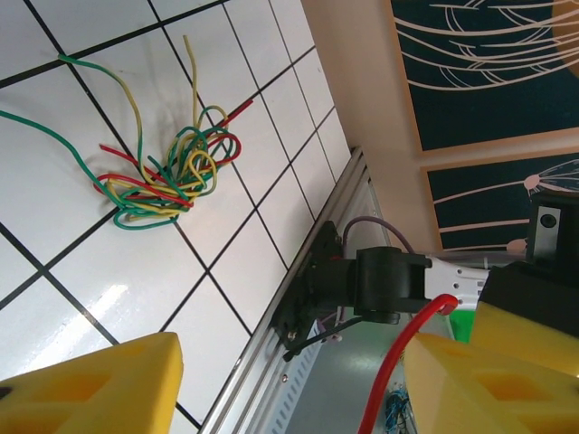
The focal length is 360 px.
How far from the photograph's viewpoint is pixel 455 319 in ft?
1.969

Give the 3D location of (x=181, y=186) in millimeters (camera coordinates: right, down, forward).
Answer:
(-83, -25, 280)

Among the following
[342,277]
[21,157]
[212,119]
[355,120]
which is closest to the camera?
[21,157]

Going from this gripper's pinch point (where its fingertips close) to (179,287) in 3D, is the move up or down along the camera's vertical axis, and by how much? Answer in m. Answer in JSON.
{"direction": "down", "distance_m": 0.026}

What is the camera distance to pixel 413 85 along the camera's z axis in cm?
59.4

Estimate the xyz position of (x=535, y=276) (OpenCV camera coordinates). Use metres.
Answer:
(0.094, 0.022, 0.135)

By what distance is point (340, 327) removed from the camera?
44.5cm

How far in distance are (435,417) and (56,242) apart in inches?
9.39

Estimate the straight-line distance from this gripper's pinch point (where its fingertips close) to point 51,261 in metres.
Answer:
0.201

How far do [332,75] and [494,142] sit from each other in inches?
11.80

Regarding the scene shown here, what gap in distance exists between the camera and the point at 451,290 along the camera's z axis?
40.2cm

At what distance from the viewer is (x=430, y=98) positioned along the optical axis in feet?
1.958

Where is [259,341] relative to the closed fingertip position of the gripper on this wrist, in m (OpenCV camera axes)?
(-0.033, 0.102, 0.305)

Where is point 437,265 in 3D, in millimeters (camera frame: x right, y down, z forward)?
(172, 53, 411)

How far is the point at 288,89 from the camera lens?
1.581 ft

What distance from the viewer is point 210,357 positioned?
1.102 ft

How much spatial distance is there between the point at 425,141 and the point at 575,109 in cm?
21.5

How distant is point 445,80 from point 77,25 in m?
0.522

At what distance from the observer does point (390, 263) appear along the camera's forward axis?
408 mm

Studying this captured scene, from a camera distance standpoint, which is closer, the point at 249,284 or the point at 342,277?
the point at 249,284

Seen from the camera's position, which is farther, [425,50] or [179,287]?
[425,50]

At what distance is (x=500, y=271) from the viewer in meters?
0.133

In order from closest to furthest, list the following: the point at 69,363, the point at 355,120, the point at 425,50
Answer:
the point at 69,363 < the point at 425,50 < the point at 355,120

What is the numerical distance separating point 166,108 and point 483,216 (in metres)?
0.626

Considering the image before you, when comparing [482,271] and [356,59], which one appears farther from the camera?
[356,59]

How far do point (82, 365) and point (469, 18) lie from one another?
2.027 feet

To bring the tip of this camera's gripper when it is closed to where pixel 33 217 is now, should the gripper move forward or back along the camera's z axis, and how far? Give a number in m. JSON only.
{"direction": "forward", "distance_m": 0.124}
